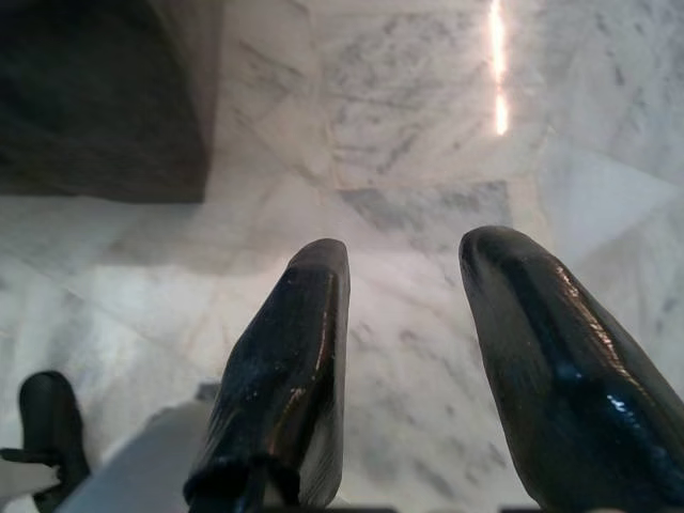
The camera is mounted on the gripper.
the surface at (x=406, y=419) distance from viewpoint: 64.3 cm
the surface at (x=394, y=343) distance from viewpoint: 66.4 cm
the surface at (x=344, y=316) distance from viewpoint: 7.3 cm
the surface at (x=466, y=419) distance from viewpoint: 65.0 cm
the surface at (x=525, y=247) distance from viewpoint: 8.0 cm
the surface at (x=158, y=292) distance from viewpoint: 64.4 cm
